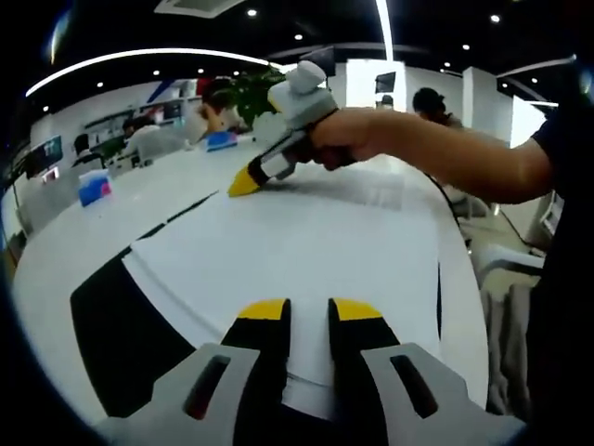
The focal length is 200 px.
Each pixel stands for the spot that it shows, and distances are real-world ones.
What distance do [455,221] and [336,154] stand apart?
0.186 meters

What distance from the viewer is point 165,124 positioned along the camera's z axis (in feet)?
10.339

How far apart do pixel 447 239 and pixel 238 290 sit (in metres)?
0.217

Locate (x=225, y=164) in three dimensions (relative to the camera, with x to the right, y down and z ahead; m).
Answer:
(-0.208, -0.136, 0.469)

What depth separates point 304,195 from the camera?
26.8 cm

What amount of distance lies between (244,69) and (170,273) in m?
6.653

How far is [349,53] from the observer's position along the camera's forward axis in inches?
148.27

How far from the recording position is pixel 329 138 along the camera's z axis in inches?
8.34

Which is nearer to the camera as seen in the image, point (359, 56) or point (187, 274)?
point (187, 274)

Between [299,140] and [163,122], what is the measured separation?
4.703m

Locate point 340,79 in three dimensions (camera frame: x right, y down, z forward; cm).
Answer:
(91.3, -367.8, 425.7)

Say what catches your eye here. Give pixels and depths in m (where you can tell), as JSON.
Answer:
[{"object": "green plant", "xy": [260, 93], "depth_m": 0.564}, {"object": "chair", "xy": [508, 265]}, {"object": "bound document", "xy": [297, 241], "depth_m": 0.181}]

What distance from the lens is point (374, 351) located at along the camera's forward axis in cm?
6.2

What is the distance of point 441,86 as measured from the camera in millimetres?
3404

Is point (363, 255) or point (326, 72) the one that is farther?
point (326, 72)

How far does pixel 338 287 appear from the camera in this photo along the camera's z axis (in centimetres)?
13.2

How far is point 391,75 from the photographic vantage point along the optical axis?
2.034 m
